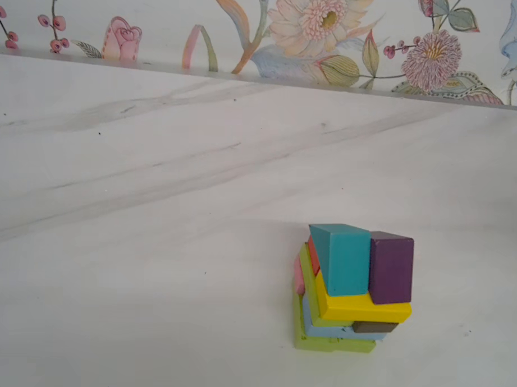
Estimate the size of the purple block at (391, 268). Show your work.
Physical size ≈ 4.5 cm
Edge pixels: (390, 303), (392, 234)
Size in pixels = √((392 − 390)² + (303 − 234)²) = 69 px
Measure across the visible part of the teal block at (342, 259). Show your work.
Physical size ≈ 3.4 cm
Edge pixels: (319, 259), (369, 259)
Size in pixels = 369 − 319 = 50 px
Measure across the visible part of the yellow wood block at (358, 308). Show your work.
Physical size ≈ 6.0 cm
Edge pixels: (315, 293), (397, 322)
Size in pixels = √((397 − 315)² + (322 − 293)²) = 87 px
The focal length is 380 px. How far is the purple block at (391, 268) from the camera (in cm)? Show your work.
Depth = focal length × physical size ÷ size in pixels = 380 × 4.5 ÷ 69 = 24.8 cm
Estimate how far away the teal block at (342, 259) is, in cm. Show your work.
Depth = focal length × physical size ÷ size in pixels = 380 × 3.4 ÷ 50 = 25.8 cm
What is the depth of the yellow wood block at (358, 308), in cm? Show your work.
Depth = focal length × physical size ÷ size in pixels = 380 × 6.0 ÷ 87 = 26.2 cm
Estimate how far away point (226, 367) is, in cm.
27.5
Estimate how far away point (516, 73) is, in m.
0.606
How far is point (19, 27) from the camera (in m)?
0.493
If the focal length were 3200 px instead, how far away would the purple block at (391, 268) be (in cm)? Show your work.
Depth = focal length × physical size ÷ size in pixels = 3200 × 4.5 ÷ 69 = 208.7 cm
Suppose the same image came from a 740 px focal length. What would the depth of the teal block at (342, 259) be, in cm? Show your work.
Depth = focal length × physical size ÷ size in pixels = 740 × 3.4 ÷ 50 = 50.3 cm
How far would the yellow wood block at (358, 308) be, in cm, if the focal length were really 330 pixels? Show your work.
Depth = focal length × physical size ÷ size in pixels = 330 × 6.0 ÷ 87 = 22.8 cm
